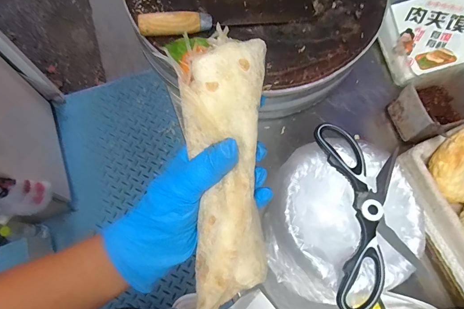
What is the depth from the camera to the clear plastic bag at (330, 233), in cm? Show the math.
Opposite edges: (315, 142), (315, 302)
Actual span across the view ~ 20.3 cm
Span in the image = 302 - 142 = 160 px
Focal length ~ 310 px
Distance = focal length * actual span / span in the image = 310 * 20.3 / 160 = 39.3 cm
